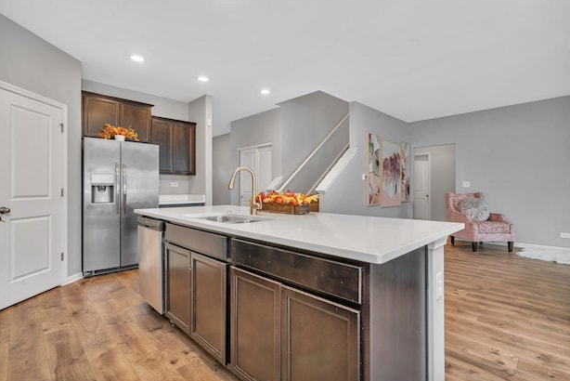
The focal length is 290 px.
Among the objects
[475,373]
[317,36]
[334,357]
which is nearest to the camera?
[334,357]

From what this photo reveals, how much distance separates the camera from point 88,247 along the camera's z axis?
11.6 ft

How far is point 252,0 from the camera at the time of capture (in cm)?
239

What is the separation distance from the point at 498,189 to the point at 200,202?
559 cm

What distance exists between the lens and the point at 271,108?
5.73 metres

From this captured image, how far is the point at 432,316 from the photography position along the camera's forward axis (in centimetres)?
142

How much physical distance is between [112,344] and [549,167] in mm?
6763

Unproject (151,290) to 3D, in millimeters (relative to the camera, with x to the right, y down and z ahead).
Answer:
(-1140, 853, 2422)

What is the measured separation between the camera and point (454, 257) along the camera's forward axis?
463 centimetres

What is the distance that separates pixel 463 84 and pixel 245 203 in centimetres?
451

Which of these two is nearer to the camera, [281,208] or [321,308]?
[321,308]

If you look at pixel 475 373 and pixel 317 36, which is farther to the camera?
pixel 317 36

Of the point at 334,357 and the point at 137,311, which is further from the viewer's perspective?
the point at 137,311

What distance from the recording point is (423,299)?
1405 mm

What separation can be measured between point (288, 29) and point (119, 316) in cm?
307

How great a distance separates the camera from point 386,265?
1104 mm

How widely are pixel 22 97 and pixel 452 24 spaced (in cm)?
422

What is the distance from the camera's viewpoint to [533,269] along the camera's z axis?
3.90 metres

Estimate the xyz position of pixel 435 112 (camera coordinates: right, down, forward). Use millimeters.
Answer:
(3096, -1593, 5945)

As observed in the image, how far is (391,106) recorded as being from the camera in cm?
545

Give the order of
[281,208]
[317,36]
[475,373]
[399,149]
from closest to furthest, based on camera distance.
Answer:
[475,373] → [281,208] → [317,36] → [399,149]

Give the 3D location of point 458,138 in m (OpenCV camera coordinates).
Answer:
(3.63, -1.08, 6.07)

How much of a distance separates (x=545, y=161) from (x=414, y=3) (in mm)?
4533
